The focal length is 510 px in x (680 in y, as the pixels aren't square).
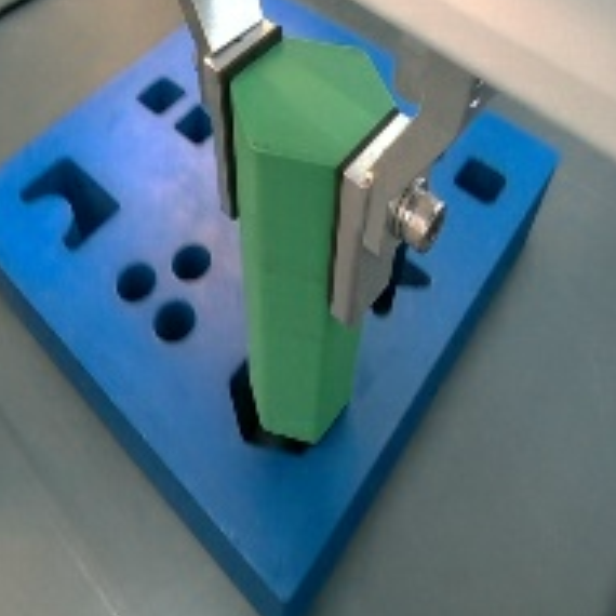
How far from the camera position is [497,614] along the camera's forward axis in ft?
0.70

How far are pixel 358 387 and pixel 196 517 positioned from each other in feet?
0.25

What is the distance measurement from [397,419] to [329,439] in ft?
0.09

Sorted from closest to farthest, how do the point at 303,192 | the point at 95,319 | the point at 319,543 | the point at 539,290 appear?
1. the point at 303,192
2. the point at 319,543
3. the point at 95,319
4. the point at 539,290

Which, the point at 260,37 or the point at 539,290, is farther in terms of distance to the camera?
the point at 539,290

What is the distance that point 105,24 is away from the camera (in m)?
0.42

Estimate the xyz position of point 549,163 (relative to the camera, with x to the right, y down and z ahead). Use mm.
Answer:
(126, -56, 276)

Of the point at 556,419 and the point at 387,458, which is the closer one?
the point at 387,458

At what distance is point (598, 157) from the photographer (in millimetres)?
358

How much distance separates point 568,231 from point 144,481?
272mm

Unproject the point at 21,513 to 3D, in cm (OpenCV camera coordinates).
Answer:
(-13.4, 7.2, 22.4)

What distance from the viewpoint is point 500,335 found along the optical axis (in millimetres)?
283

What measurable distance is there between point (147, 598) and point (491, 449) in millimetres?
169

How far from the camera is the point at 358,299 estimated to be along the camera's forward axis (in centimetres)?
13.2

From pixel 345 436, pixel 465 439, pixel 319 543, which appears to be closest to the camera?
pixel 319 543

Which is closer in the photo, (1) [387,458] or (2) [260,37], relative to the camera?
(2) [260,37]

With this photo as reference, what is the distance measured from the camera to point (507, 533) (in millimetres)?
230

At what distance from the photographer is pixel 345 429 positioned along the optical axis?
197 mm

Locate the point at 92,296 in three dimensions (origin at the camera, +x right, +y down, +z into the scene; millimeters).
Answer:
(-98, -4, 224)

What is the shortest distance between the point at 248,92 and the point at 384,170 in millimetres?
39

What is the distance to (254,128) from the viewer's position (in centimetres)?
11.9

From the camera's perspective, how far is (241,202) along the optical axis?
13.7 cm

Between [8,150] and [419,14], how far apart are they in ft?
1.15
